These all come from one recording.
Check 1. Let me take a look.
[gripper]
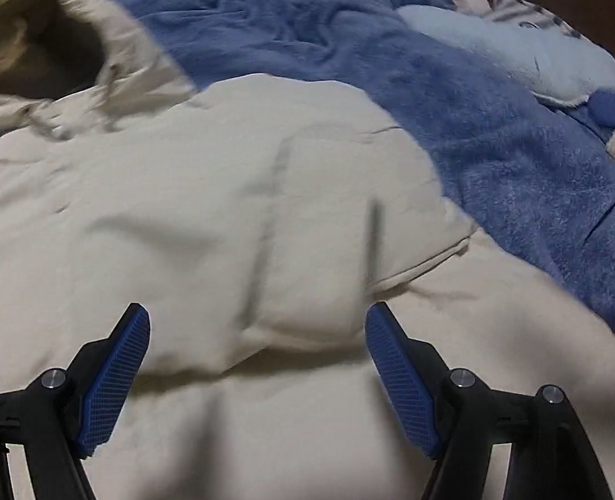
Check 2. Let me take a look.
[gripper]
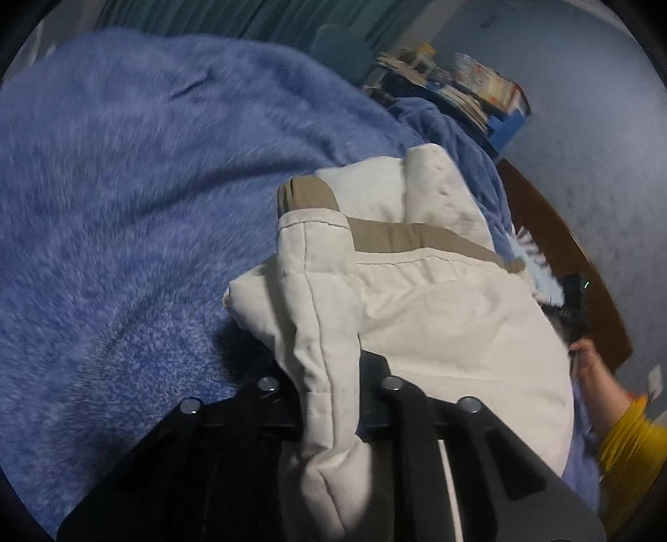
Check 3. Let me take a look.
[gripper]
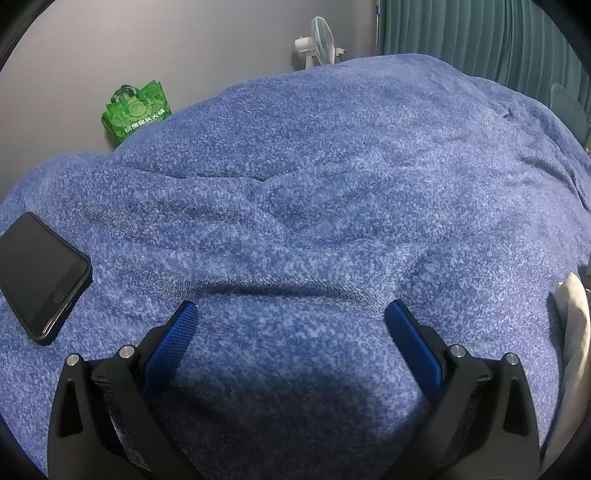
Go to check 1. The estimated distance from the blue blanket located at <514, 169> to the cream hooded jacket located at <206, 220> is 0.280 meters.
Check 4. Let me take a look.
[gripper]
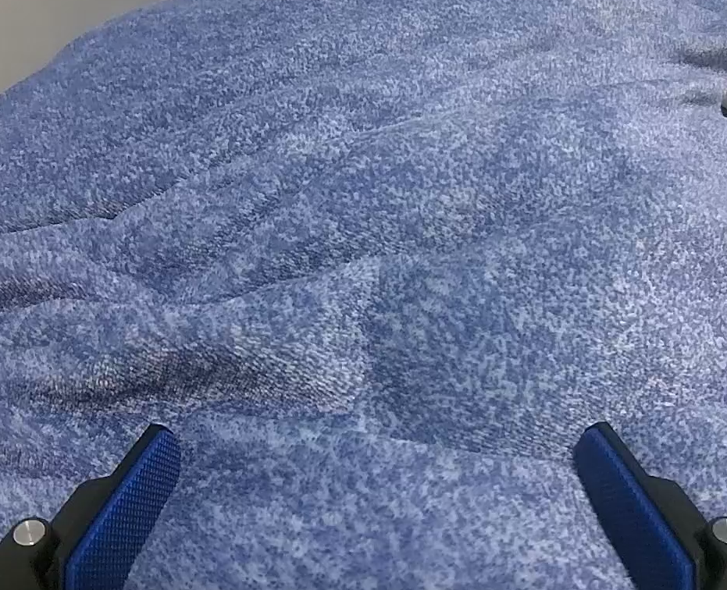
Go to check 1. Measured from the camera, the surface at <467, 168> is 0.303 meters away.
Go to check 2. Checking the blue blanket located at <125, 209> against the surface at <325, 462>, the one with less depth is the surface at <325, 462>.
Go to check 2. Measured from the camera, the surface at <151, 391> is 0.081 meters away.
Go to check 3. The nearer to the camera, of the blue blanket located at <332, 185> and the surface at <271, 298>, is the surface at <271, 298>.
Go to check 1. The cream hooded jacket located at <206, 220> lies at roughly 0.172 meters from the camera.
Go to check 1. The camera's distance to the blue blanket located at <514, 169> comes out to 0.281 meters.
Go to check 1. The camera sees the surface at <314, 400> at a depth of 0.159 meters.
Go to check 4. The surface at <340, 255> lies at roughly 0.147 meters from the camera.
